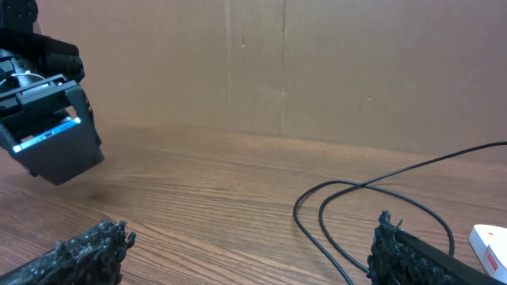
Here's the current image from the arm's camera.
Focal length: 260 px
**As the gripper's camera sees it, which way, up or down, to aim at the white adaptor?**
Down

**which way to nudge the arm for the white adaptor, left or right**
Right

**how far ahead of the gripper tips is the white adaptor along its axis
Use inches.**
6.4 inches

